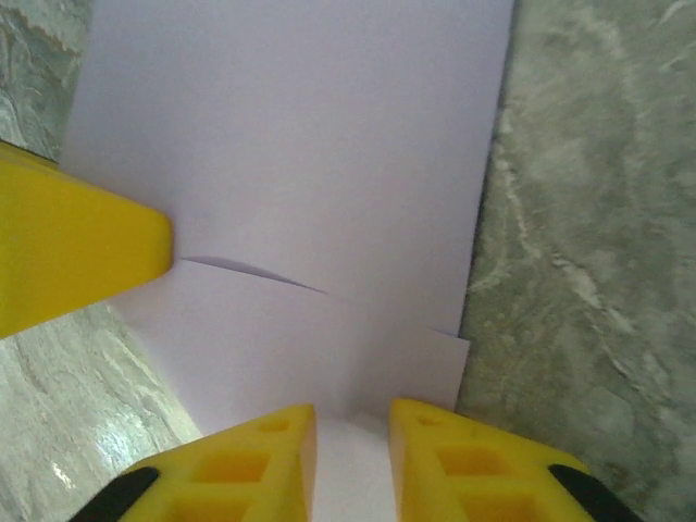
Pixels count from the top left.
the paper seen at <308, 136> left or right of hand:
left
fingertips to the paper seen at <308, 136> along approach axis:
3 centimetres
